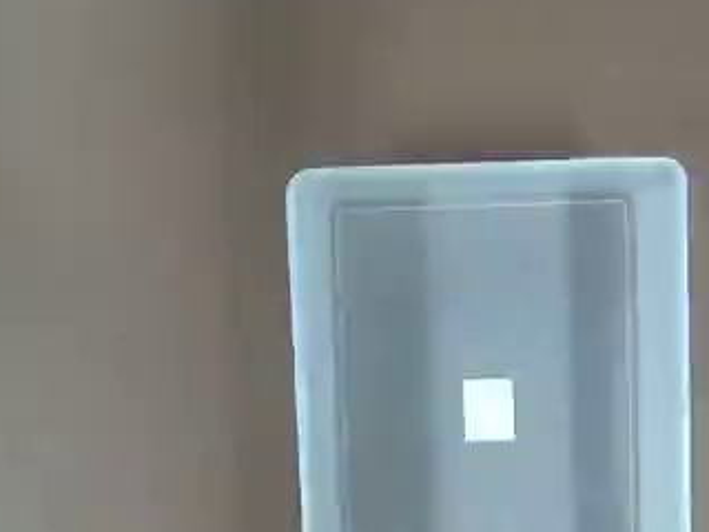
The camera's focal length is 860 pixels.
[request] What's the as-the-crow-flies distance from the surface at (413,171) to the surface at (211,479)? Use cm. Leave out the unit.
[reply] 27.9
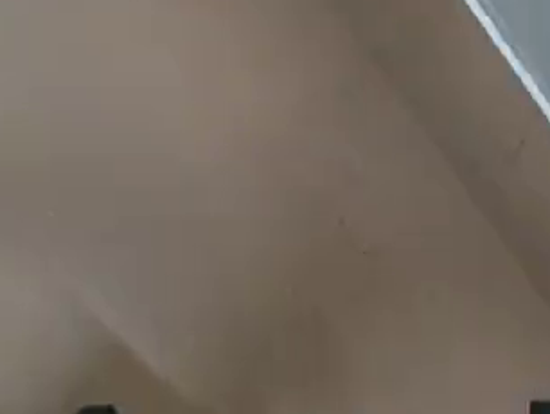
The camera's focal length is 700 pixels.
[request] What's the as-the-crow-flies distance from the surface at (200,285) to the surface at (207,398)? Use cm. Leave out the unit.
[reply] 9.1
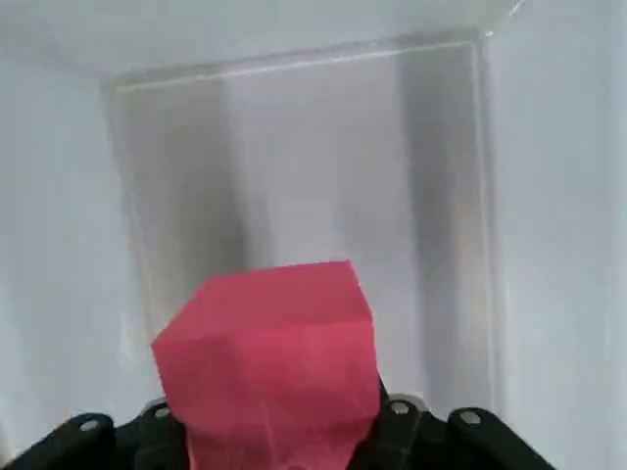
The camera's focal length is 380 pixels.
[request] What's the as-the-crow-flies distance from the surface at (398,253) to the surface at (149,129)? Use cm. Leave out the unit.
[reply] 16.1
